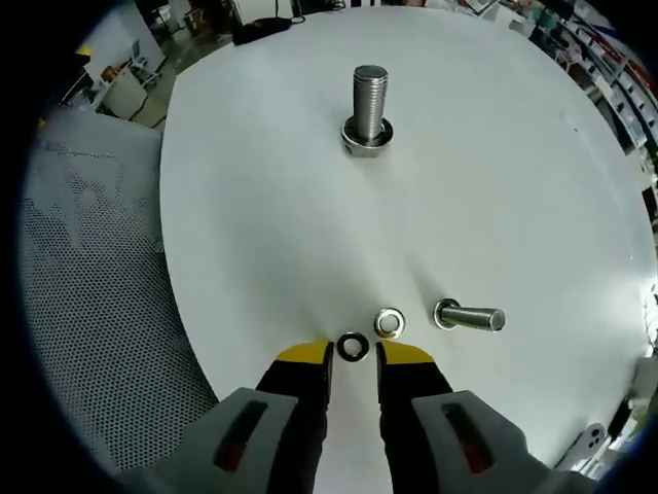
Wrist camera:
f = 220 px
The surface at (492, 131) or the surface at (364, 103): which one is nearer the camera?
the surface at (364, 103)
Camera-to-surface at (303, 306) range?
13.1 cm
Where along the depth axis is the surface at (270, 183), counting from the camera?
15.1 cm
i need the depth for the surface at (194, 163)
16.2 cm
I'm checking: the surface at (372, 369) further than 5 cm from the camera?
yes
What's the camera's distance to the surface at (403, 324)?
12.6 cm
